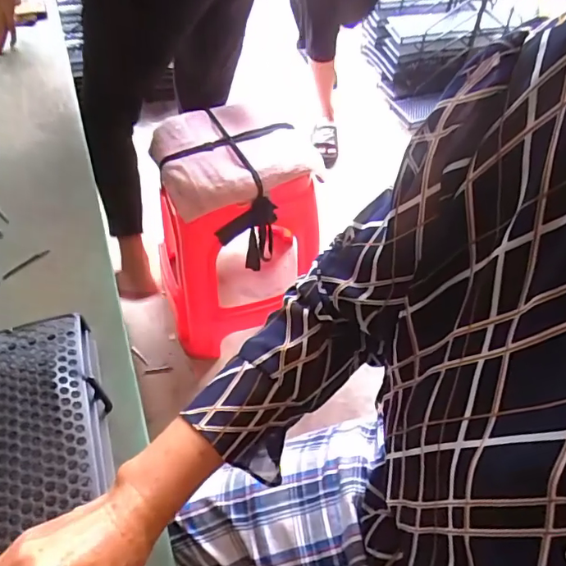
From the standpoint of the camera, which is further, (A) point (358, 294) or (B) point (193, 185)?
(B) point (193, 185)

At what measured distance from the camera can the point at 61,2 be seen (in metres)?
2.100

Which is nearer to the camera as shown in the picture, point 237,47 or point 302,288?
point 302,288

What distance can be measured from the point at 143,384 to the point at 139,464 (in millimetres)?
892

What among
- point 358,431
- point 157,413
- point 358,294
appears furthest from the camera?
point 157,413

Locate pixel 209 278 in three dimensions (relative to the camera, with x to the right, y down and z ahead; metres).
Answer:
(-0.166, -0.010, 1.115)

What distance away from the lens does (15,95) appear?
0.933m

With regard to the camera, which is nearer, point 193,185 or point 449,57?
point 193,185

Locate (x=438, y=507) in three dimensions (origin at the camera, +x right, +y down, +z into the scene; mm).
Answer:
(98, 142, 312)

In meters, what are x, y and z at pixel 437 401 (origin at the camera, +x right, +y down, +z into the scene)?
(0.097, 0.074, 0.308)

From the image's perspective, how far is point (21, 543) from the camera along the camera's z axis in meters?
0.298

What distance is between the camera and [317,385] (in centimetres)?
39.0

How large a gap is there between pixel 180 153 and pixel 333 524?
2.641ft

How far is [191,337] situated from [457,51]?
5.449 feet

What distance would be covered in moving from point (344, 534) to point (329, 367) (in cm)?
17.5

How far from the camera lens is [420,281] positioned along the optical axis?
1.003ft

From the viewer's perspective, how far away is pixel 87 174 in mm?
794

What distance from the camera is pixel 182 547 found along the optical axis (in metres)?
0.500

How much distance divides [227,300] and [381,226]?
1.046 meters

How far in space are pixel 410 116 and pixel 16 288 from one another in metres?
1.811

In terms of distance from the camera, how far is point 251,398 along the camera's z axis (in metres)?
0.370

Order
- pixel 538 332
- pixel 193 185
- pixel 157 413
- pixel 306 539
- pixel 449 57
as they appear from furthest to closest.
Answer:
pixel 449 57, pixel 157 413, pixel 193 185, pixel 306 539, pixel 538 332

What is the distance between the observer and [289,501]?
49.5cm
